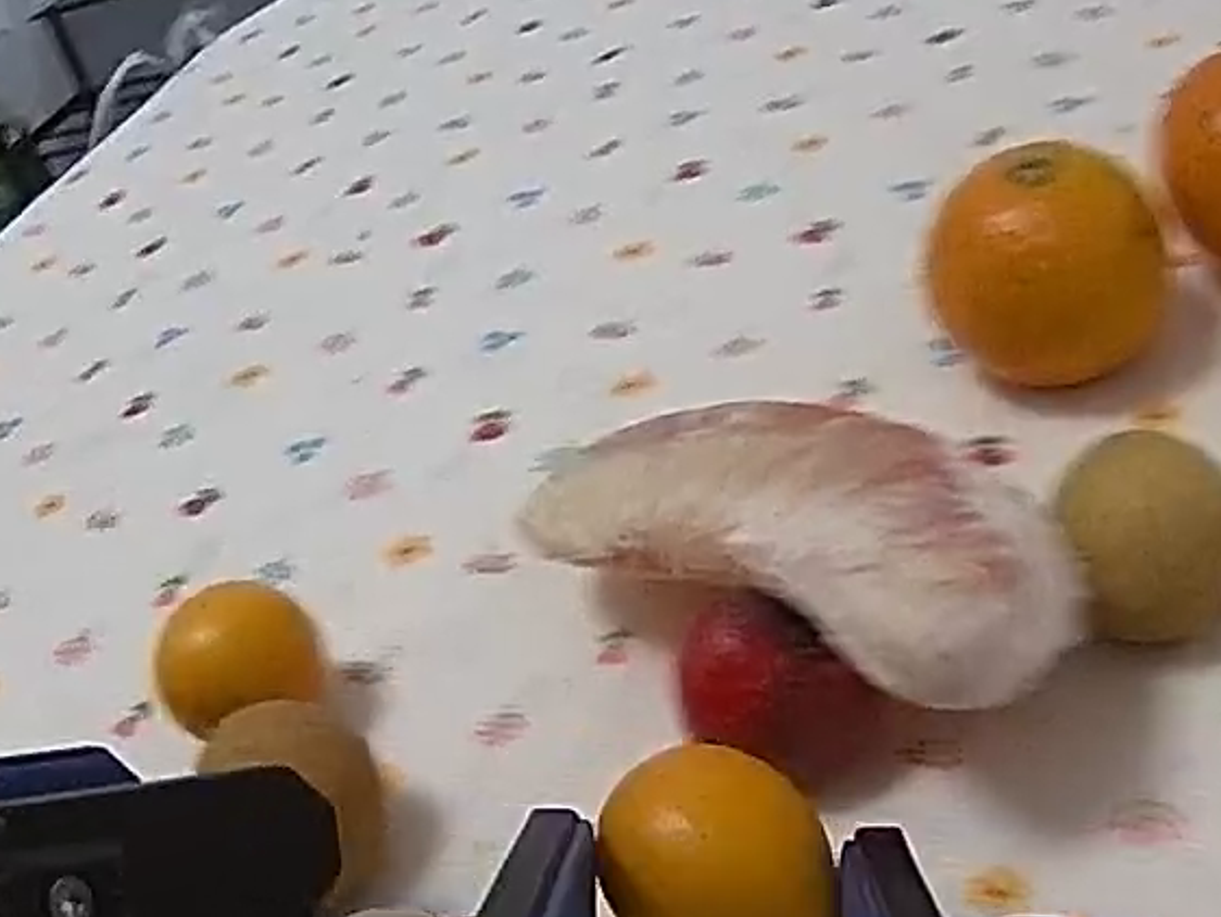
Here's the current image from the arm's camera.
(1) How broad is the small orange fruit at pixel (1050, 244)?
Solution: about 1.4 inches
(2) Please determine how far apart the small dark red fruit at pixel (761, 685) and the small orange fruit at pixel (1050, 244) are.
Solution: about 3.4 inches
(3) So which is further, the small orange fruit at pixel (1050, 244) or the small dark red fruit at pixel (761, 685)?
Solution: the small orange fruit
